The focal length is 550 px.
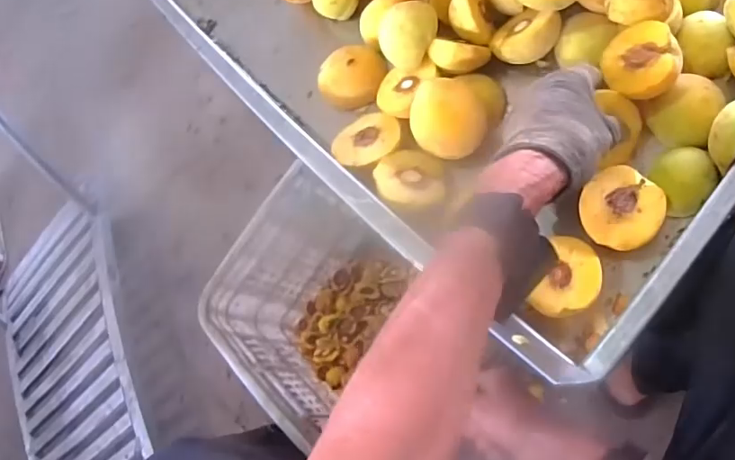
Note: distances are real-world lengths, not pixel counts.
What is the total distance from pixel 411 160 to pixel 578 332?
21.6 cm

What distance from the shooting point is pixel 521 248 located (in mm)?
350

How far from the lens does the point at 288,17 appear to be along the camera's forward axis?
0.700 metres

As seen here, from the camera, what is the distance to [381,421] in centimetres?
27.5

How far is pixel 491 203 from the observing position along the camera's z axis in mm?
348

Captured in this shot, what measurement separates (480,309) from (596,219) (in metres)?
0.151

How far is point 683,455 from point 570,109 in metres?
0.288

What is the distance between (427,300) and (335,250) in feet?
2.108

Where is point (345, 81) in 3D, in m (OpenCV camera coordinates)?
(-0.029, -0.156, 0.581)

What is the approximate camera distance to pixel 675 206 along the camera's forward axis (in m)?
0.401

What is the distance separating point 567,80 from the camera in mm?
383

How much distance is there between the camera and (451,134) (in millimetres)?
484

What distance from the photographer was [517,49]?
482 mm

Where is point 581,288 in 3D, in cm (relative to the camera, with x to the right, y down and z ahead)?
(16.5, 4.6, 40.5)

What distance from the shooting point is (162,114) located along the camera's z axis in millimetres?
1402

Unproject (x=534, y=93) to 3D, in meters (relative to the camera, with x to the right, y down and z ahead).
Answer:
(0.122, -0.104, 0.393)
